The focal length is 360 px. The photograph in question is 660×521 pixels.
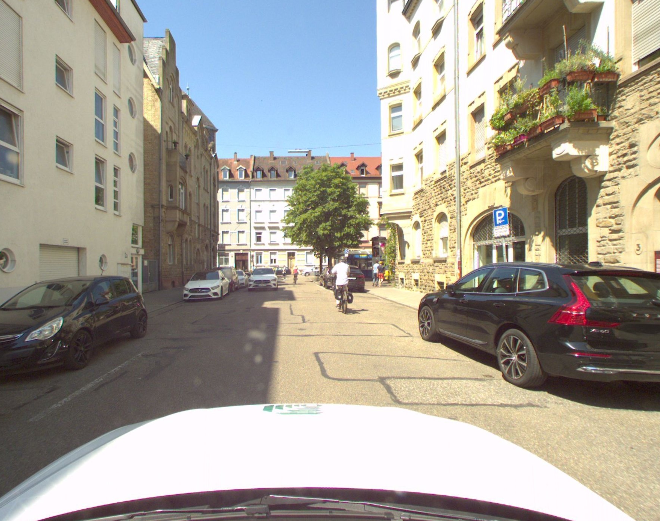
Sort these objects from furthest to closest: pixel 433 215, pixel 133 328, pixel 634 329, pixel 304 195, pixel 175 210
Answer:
pixel 304 195 → pixel 175 210 → pixel 433 215 → pixel 133 328 → pixel 634 329

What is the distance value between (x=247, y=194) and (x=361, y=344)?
55871mm

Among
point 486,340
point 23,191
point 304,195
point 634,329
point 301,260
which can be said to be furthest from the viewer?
point 301,260

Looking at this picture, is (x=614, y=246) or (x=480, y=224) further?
(x=480, y=224)

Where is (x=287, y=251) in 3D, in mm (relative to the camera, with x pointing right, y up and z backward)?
(-7395, 1541, -60255)

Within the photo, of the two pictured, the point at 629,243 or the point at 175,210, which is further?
the point at 175,210

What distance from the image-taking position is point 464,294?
6.46 m

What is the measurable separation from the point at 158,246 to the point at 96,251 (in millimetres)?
8115

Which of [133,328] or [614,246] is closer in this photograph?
[133,328]

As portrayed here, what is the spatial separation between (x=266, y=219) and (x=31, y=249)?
165ft

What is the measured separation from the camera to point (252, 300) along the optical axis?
51.9 ft

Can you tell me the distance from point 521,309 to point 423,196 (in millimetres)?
15426

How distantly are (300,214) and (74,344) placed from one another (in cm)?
2888

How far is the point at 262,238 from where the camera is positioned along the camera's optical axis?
59.9 m

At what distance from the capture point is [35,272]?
1031 centimetres

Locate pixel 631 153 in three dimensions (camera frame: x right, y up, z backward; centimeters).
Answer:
(617, 220, -841)

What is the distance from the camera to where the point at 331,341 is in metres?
7.19

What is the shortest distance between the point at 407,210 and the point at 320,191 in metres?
11.9

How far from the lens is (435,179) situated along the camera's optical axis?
18.0 meters

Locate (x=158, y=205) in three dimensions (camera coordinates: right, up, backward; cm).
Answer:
(-1082, 342, -2191)

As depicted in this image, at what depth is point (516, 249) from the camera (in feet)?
51.3

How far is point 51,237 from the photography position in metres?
11.1

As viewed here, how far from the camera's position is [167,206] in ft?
74.6
